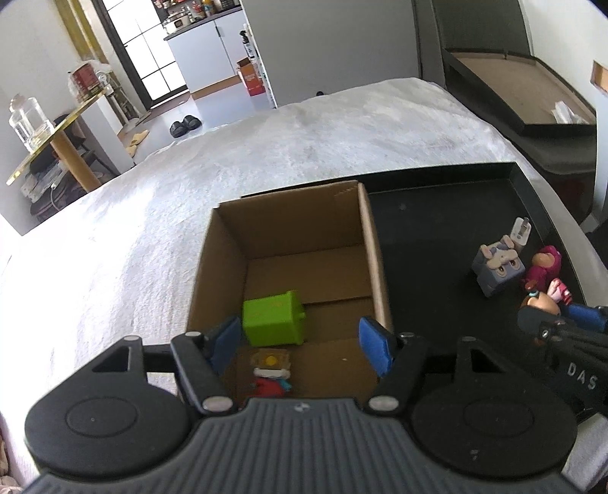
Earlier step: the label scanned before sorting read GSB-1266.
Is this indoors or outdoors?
Indoors

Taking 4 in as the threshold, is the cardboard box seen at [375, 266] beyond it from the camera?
Yes

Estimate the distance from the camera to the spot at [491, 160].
14.1 in

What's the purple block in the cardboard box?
The block there is green, not purple.

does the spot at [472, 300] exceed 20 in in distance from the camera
No

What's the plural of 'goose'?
Geese

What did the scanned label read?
GSB-1266

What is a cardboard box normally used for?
It is used for storing or carrying things.

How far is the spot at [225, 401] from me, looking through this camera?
2.4 in

